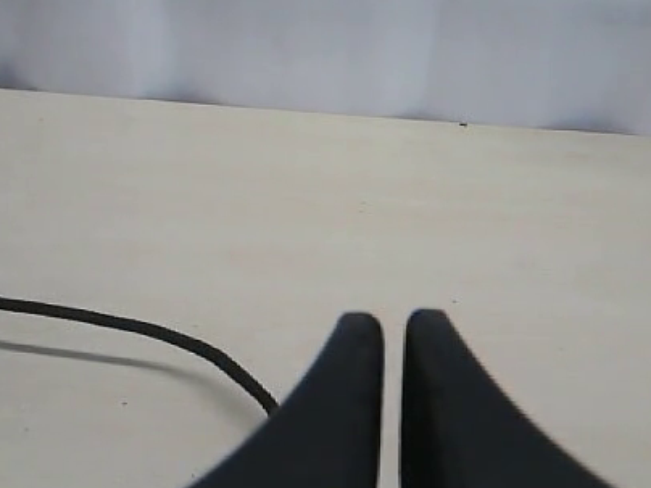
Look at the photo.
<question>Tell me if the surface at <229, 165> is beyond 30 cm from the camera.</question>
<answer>yes</answer>
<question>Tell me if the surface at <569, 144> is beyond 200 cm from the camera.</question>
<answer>no</answer>
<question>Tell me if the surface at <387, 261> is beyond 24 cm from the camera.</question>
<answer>yes</answer>
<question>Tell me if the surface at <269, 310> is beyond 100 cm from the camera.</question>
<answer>no</answer>
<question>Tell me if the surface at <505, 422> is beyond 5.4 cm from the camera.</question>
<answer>yes</answer>
